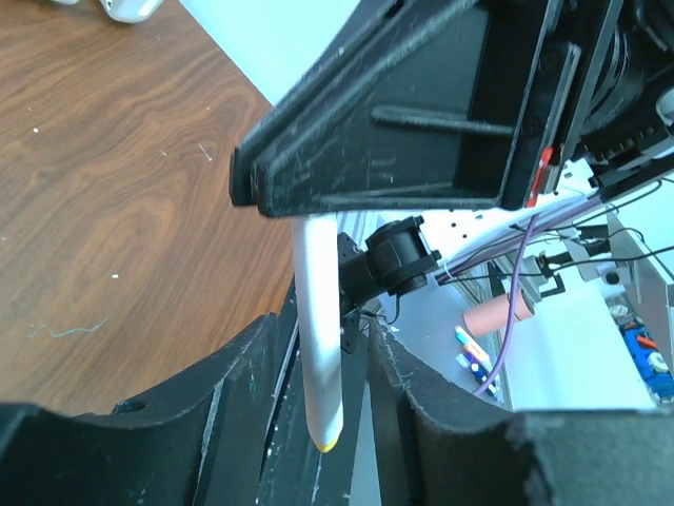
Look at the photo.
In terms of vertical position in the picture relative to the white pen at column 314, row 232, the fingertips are further down.
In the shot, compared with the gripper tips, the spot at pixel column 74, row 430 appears lower.
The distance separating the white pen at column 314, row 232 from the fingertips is 47 mm.
